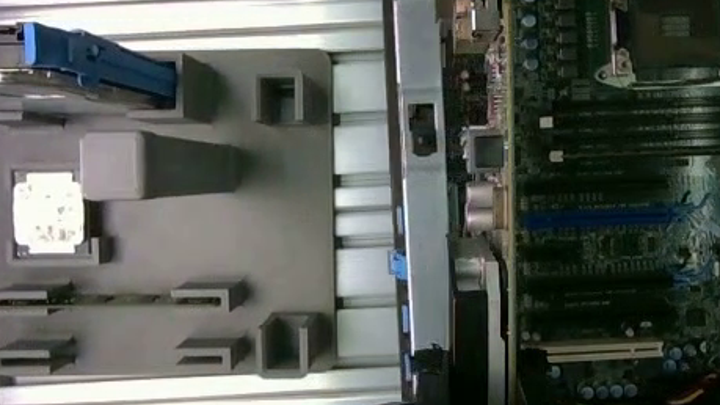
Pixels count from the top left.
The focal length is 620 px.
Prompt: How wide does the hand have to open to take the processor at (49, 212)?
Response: 4.5cm.

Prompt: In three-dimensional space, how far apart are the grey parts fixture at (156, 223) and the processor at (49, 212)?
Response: 6.2cm.

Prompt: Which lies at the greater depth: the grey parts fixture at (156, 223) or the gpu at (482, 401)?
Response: The grey parts fixture.

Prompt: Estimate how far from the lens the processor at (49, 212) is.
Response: 37.9cm.

